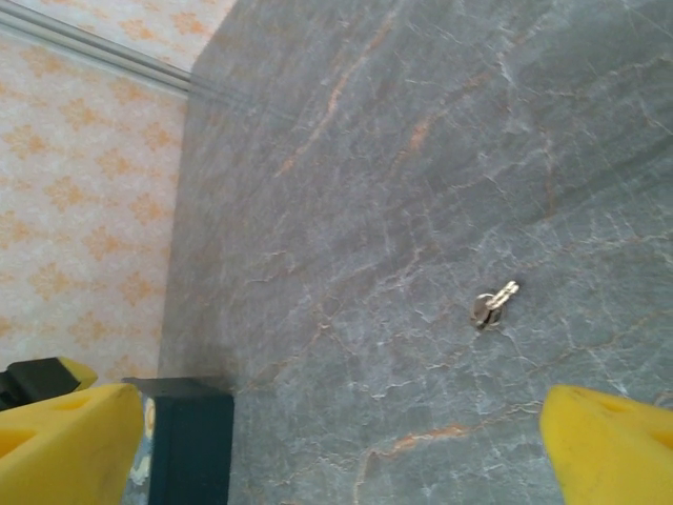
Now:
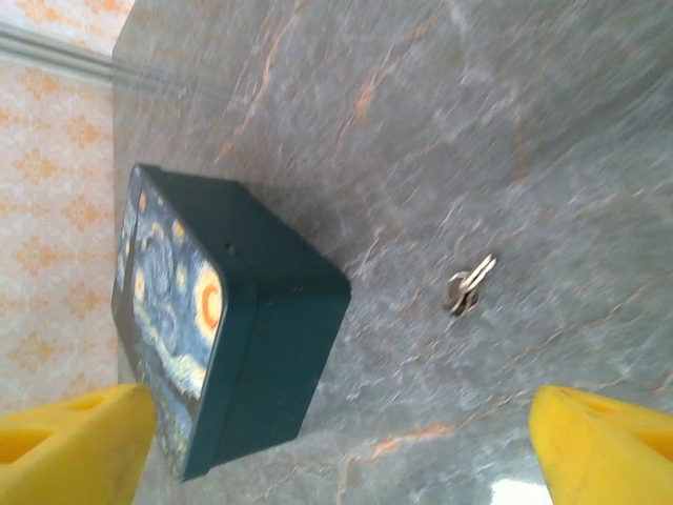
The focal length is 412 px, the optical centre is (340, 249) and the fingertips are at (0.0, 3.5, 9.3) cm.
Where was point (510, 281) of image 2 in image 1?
[530, 304]
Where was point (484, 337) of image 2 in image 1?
[503, 351]
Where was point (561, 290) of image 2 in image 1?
[573, 316]
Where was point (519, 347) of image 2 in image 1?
[533, 363]
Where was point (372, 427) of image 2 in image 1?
[394, 425]
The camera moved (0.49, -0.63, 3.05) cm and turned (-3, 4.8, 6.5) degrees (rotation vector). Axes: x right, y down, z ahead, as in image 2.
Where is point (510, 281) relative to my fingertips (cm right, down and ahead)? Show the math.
Same point in image 1: (530, 304)
Lens distortion: small
Corrected for the turn = (530, 304) rotated by (3, -4.8, -6.5) degrees = (493, 262)
Shift in y = 262 - 281 = -19 px
Pixels from centre = 262 - 249 = 13 px
Depth = (focal length * move down - pixels from centre * move ahead) / shift = (412 * (-0.63) - 13 * 3.05) / (-19) = (-259.56 - 39.65) / (-19) = -299.21 / (-19) = 15.7 cm
Right of the camera = (x - centre x) * depth / focal length = (510 - 340) * 15.7 / 412 = 6.5 cm
Down from the camera = (y - centre y) * depth / focal length = (281 - 249) * 15.7 / 412 = 1.2 cm
Offset = (right, down, depth) - fingertips = (6.5, 1.2, 15.7) - (0.0, 3.5, 9.3) = (6.5, -2.3, 6.4) cm
Is that point where the fingertips would close? no
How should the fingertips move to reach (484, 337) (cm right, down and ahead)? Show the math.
Same point in image 1: (503, 351)
Lens distortion: small
Corrected for the turn = (503, 351) rotated by (3, -4.8, -6.5) degrees = (472, 309)
Shift in y = 309 - 337 = -28 px
Pixels from centre = 309 - 249 = 60 px
Depth = (focal length * move down - pixels from centre * move ahead) / shift = (412 * (-0.63) - 60 * 3.05) / (-28) = (-259.56 - 183) / (-28) = -442.56 / (-28) = 15.8 cm
Right of the camera = (x - centre x) * depth / focal length = (484 - 340) * 15.8 / 412 = 5.5 cm
Down from the camera = (y - centre y) * depth / focal length = (337 - 249) * 15.8 / 412 = 3.4 cm
Offset = (right, down, depth) - fingertips = (5.5, 3.4, 15.8) - (0.0, 3.5, 9.3) = (5.5, -0.1, 6.5) cm
Is that point where the fingertips would close? no
